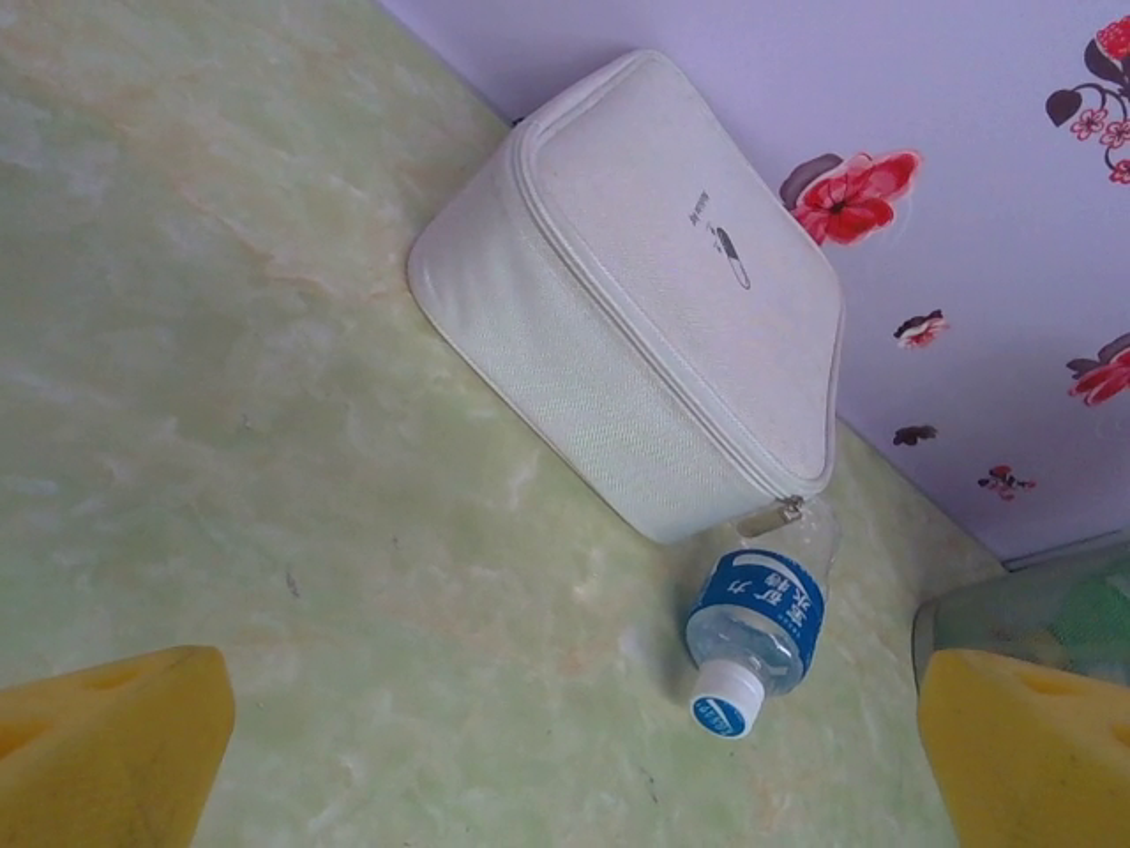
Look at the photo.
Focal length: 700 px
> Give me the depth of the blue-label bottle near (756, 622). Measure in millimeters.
330 millimeters
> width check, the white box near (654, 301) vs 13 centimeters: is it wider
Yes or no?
Yes
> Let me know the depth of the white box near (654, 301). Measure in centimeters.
31.0 centimeters
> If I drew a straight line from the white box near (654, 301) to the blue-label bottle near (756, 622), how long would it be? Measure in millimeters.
159 millimeters
